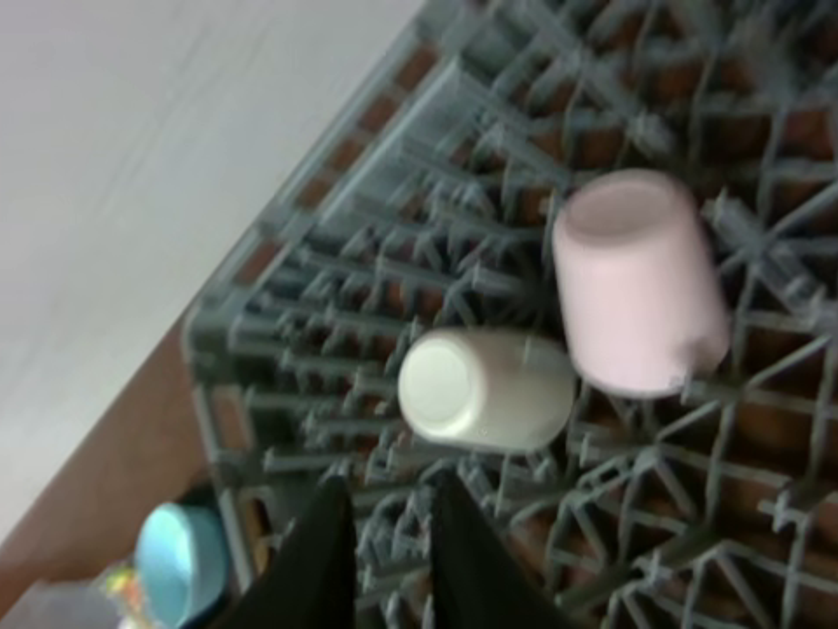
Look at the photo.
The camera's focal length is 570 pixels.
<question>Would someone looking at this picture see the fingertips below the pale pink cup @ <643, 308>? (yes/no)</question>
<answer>Yes.</answer>
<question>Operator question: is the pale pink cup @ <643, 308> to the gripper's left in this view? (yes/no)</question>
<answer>No.</answer>
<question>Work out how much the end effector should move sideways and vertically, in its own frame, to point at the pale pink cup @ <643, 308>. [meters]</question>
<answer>0.109 m to the right, 0.026 m down.</answer>
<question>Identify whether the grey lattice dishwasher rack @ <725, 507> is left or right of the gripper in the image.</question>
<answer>Right.</answer>
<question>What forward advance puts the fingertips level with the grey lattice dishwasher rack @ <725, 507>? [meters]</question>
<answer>Around 0.150 m.</answer>
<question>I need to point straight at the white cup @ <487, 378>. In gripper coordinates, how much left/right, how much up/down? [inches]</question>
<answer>2.1 in to the right, 3.0 in down.</answer>
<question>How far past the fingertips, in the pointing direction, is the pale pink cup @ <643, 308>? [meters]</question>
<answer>Around 0.145 m.</answer>
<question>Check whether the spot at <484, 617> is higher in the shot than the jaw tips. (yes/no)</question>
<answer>No.</answer>
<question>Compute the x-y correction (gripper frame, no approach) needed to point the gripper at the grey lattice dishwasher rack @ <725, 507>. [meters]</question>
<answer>0.176 m to the right, 0.140 m down.</answer>
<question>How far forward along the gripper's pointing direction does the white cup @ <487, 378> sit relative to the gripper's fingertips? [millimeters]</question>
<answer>Around 173 mm.</answer>
